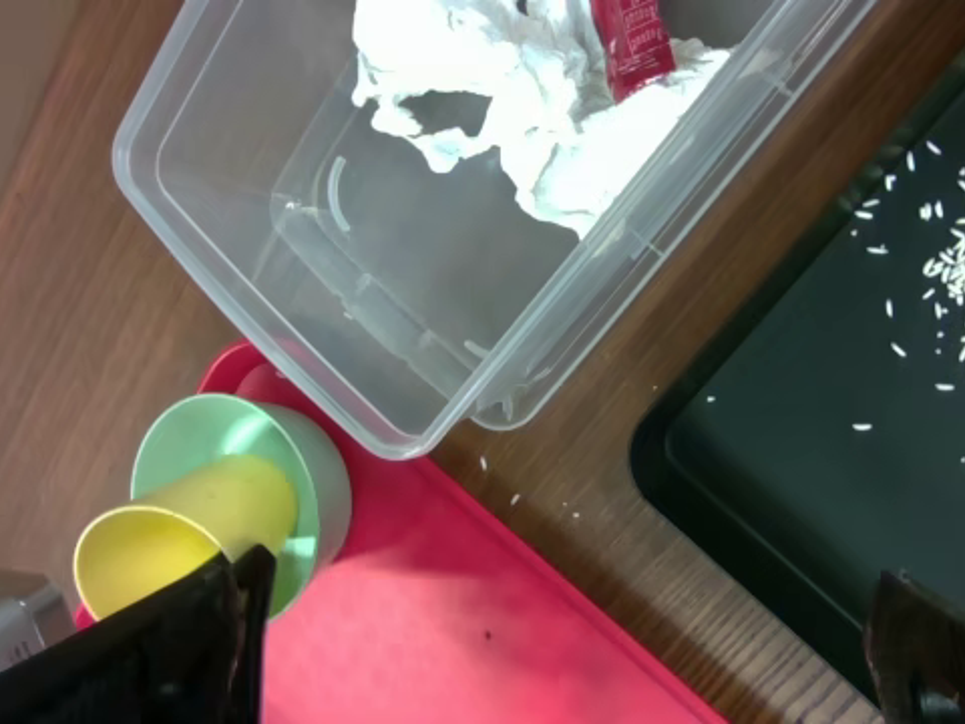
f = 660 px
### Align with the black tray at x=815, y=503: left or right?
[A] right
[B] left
[A]

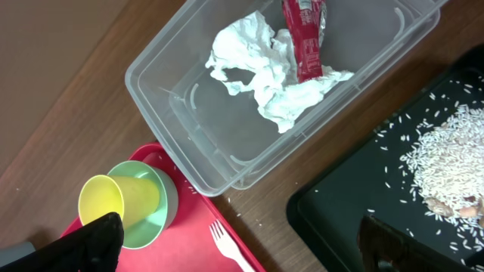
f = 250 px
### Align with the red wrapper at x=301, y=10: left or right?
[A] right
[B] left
[A]

